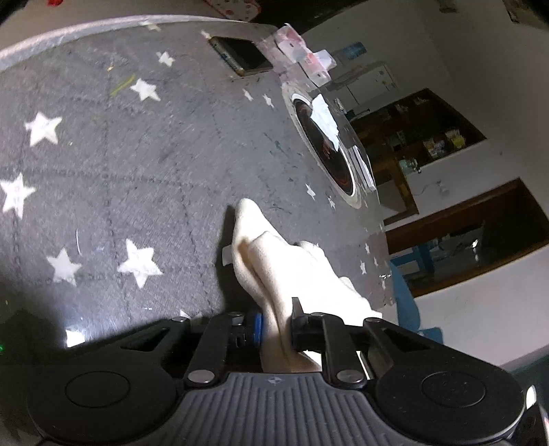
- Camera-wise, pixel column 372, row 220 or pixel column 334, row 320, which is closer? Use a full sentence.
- Checking pixel column 372, row 220 against pixel column 334, row 320, the one with less depth is pixel column 334, row 320.
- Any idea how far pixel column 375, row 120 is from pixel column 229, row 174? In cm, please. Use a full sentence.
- The distance from pixel column 375, row 120 to pixel column 229, row 174 is 492.1 cm.
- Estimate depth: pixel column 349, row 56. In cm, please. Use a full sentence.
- The camera is separated from pixel column 349, row 56 by 363.3 cm.
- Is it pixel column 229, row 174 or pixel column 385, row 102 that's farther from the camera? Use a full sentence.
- Seen from the camera, of pixel column 229, row 174 and pixel column 385, row 102 the further one is pixel column 385, row 102.
